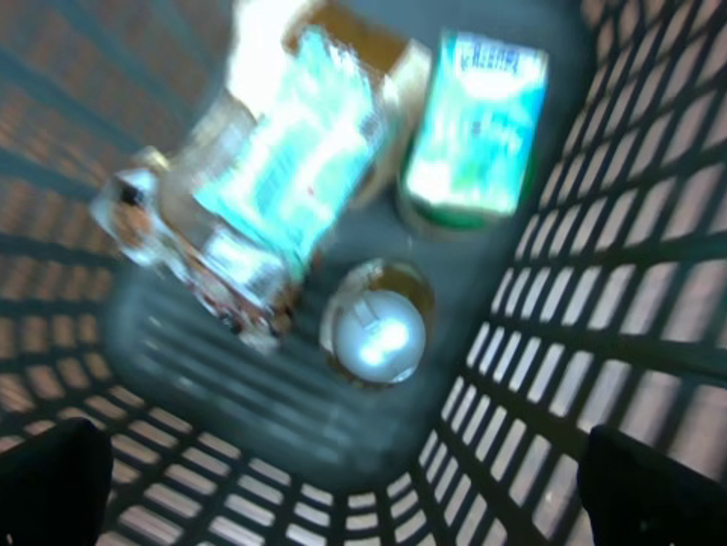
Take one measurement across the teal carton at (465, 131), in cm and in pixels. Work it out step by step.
True size ≈ 4.9 cm
Edges: (423, 121), (530, 148)
Size in the image = √((530 − 423)² + (148 − 121)²) = 110 px
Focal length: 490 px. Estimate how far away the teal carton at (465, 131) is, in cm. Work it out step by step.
Distance from the camera = focal length × true size / size in the image = 490 × 4.9 / 110 = 21.8 cm
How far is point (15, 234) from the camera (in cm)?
23.2
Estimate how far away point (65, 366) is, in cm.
28.2
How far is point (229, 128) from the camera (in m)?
0.290
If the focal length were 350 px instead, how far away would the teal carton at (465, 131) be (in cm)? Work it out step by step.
Distance from the camera = focal length × true size / size in the image = 350 × 4.9 / 110 = 15.6 cm
